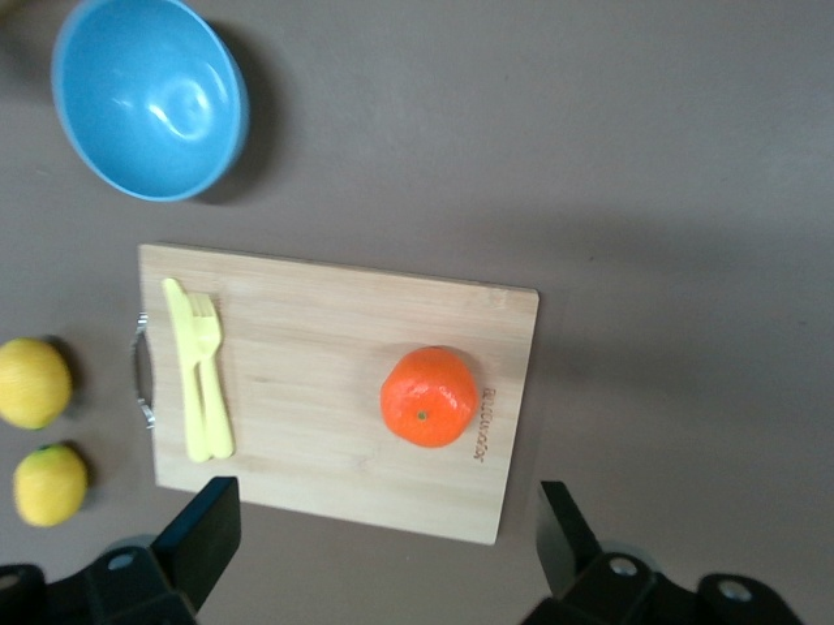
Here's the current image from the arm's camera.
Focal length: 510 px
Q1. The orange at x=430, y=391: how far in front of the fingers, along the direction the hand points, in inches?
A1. about 7.8in

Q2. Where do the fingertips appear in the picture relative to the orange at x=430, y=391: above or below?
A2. below

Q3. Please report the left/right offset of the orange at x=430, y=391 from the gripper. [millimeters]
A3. right: 17mm

